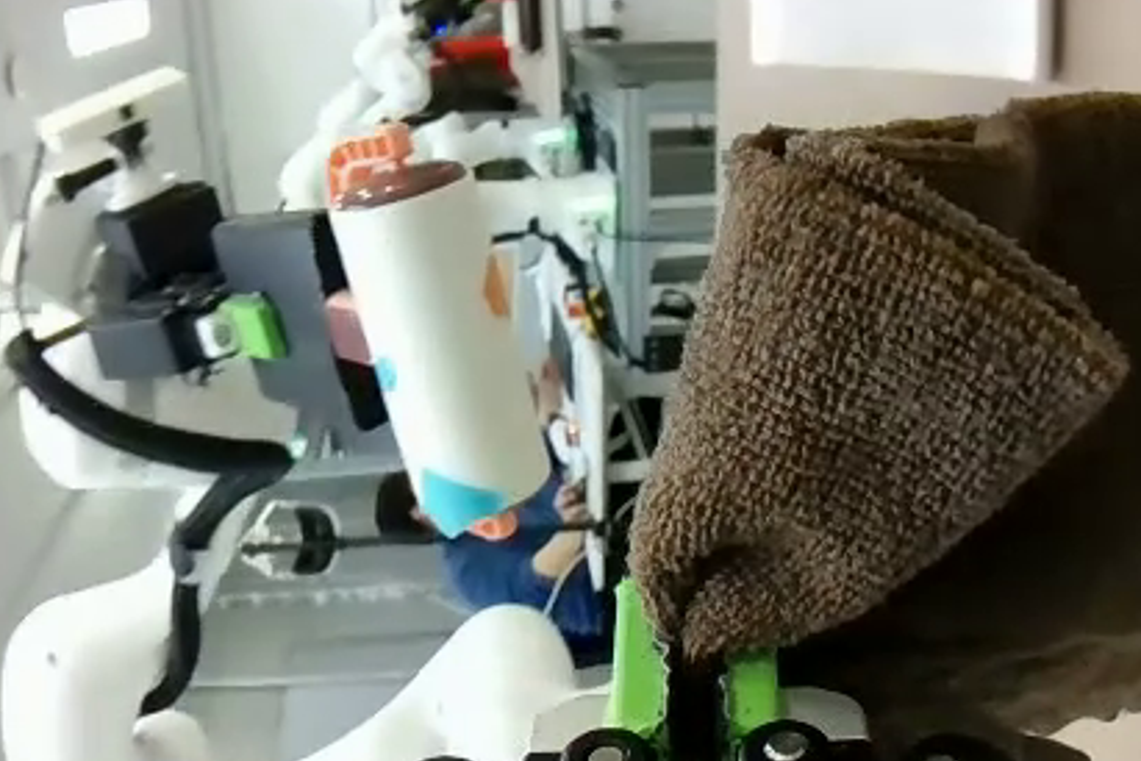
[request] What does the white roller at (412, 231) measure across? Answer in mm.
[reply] 41 millimetres.
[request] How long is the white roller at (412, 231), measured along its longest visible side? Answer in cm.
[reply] 10.6 centimetres.
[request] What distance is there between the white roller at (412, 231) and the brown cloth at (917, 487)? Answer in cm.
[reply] 19.4 centimetres.
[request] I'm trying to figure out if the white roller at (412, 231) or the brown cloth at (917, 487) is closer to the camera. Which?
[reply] The brown cloth.
